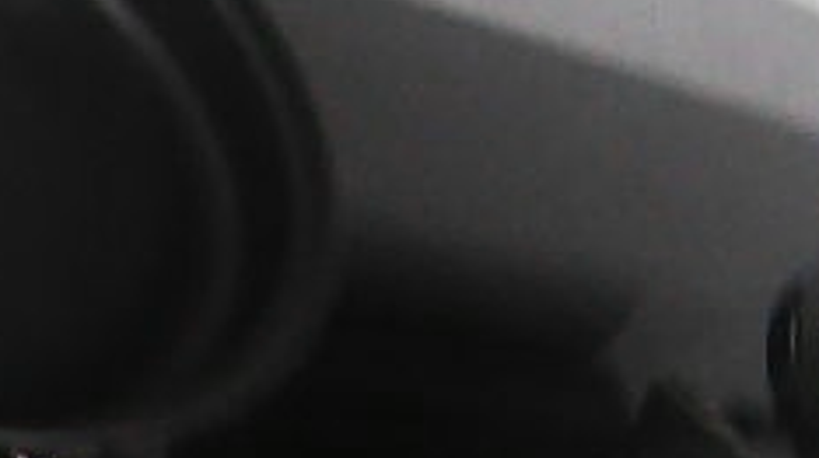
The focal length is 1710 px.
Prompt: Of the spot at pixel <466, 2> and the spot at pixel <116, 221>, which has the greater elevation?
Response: The spot at pixel <116, 221>.

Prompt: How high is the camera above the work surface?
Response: 0.306 m.

